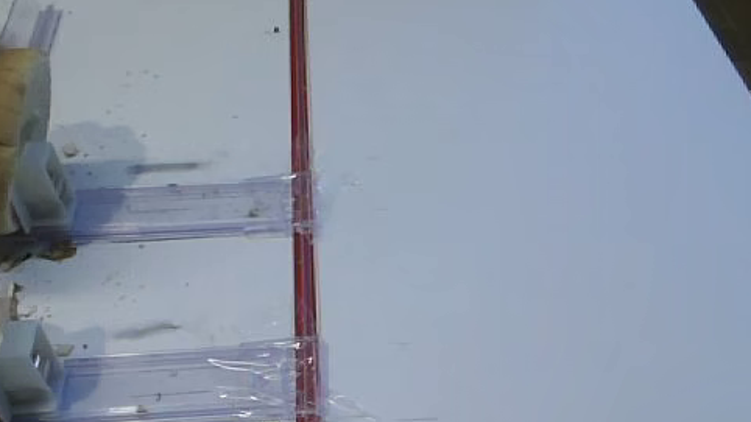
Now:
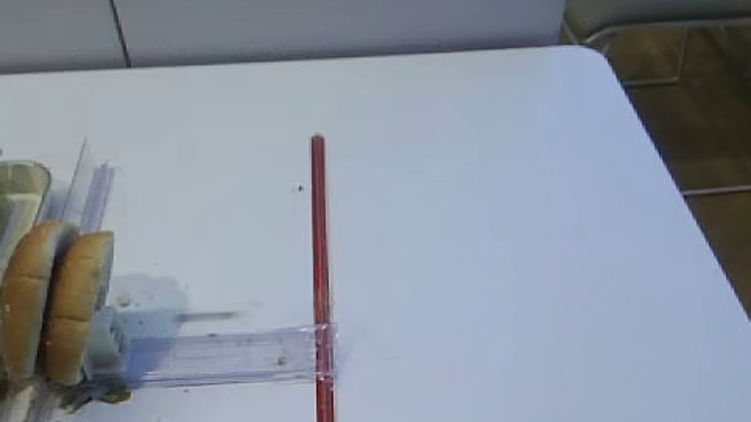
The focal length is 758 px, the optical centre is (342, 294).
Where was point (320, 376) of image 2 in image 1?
[297, 227]
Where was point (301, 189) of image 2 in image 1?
[277, 30]
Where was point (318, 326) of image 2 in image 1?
[296, 175]
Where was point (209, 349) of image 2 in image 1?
[169, 201]
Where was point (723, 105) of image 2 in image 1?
[734, 5]
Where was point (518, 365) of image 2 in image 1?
[527, 215]
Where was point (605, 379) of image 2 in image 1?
[628, 228]
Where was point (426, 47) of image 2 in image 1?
out of view
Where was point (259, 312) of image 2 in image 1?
[227, 161]
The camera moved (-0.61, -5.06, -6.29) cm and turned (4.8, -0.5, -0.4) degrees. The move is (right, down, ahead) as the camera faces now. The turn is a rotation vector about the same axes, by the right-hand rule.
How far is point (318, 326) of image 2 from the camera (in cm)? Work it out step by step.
In image 1: (296, 175)
Lens distortion: small
Corrected for the turn = (296, 175) rotated by (-4.8, 0.5, 0.4) degrees = (304, 239)
Parallax in y = 239 - 326 = -87 px
Pixels from centre = 239 - 294 = -55 px
Depth = (focal length · move down - pixels from centre · move ahead) / parallax = (758 · (-5.06) - (-55) · (-6.29)) / (-87) = (-3835.48 - 345.95) / (-87) = -4181.43 / (-87) = 48.1 cm
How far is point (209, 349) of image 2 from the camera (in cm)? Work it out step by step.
In image 1: (169, 201)
Lens distortion: small
Corrected for the turn = (169, 201) rotated by (-4.8, 0.5, 0.4) degrees = (178, 264)
Parallax in y = 264 - 349 = -85 px
Pixels from centre = 264 - 294 = -30 px
Depth = (focal length · move down - pixels from centre · move ahead) / parallax = (758 · (-5.06) - (-30) · (-6.29)) / (-85) = (-3835.48 - 188.7) / (-85) = -4024.18 / (-85) = 47.3 cm
